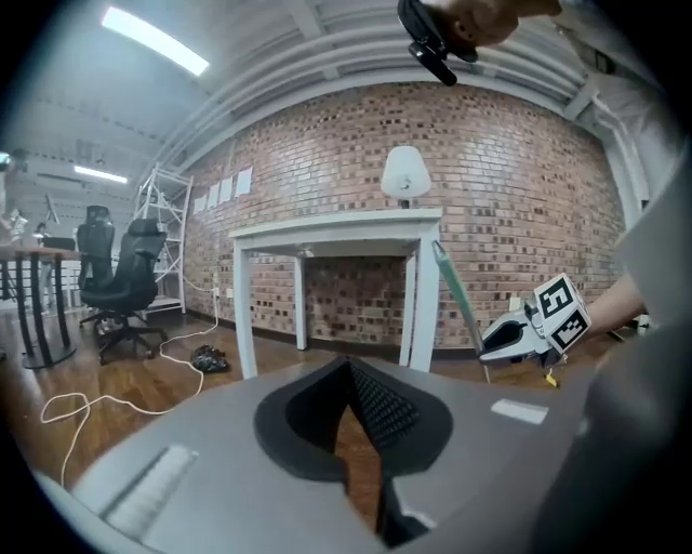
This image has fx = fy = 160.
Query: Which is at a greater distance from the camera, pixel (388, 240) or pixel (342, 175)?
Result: pixel (342, 175)
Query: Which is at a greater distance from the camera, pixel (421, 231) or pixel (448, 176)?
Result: pixel (448, 176)
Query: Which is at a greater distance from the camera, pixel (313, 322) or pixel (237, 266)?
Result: pixel (313, 322)
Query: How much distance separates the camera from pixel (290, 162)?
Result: ~121.8 centimeters
